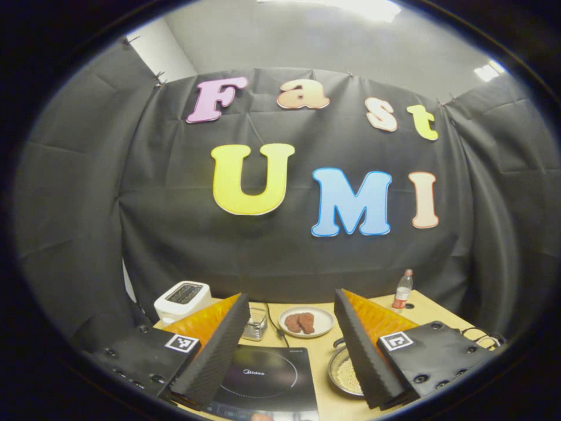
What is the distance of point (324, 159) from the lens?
30.65 inches

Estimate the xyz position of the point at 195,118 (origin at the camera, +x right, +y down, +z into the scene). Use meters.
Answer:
(-0.448, -0.545, 0.789)

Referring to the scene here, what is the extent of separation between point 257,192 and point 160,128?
686 millimetres

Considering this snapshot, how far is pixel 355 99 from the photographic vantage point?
785 mm

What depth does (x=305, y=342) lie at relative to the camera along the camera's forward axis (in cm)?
48.8

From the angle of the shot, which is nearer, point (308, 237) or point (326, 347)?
point (326, 347)

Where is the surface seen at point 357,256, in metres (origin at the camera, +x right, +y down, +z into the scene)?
(0.347, 0.234, 0.763)

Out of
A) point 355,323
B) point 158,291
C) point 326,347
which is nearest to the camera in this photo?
point 355,323

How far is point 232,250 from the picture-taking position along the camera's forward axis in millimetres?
770

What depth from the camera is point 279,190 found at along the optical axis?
76.6cm

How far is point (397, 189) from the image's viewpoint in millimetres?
761

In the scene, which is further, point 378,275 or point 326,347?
point 378,275

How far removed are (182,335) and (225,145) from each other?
0.835m

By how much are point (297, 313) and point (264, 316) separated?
183 millimetres

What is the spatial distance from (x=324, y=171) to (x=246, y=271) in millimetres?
600

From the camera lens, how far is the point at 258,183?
78.2 cm

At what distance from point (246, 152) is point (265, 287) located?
687mm

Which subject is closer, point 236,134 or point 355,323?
point 355,323

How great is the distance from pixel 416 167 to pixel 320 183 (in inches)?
22.13

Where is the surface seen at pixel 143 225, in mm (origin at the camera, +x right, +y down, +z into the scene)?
(-671, 78, 729)

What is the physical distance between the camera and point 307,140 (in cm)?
78.3

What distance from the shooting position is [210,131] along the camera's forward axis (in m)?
0.780

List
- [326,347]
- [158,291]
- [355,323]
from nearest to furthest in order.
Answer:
[355,323]
[326,347]
[158,291]
